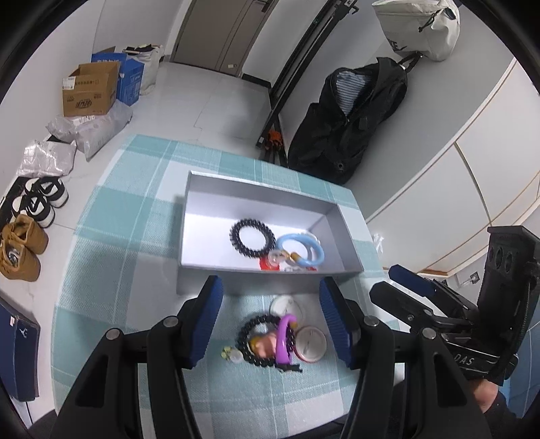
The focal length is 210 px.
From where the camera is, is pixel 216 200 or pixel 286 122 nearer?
pixel 216 200

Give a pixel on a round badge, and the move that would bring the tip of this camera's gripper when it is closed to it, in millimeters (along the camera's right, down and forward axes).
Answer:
[311,343], offset (45, 86, 66)

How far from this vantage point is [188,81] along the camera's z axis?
136.9 centimetres

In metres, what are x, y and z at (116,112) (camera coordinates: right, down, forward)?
(-0.744, -0.574, 0.682)

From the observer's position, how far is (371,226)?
54.3 cm

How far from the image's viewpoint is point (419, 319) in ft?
0.343

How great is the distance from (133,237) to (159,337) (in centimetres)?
15.5

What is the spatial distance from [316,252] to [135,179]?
0.248 metres

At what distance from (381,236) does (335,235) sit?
0.433m

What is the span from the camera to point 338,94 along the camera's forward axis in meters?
0.399

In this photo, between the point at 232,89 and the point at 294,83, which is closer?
the point at 294,83

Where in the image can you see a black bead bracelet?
(251, 237)

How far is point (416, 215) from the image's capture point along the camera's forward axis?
20.03 inches

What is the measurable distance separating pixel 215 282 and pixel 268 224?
0.546ft

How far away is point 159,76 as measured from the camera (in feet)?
4.102

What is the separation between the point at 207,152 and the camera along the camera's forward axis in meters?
0.301

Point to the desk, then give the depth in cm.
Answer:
[111,257], 15.7 cm

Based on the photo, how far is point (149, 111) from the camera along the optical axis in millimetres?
942

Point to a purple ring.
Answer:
(282, 336)

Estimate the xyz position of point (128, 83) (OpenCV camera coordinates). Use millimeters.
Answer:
(-772, -804, 723)

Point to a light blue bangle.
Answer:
(301, 252)

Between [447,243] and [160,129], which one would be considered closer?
[447,243]
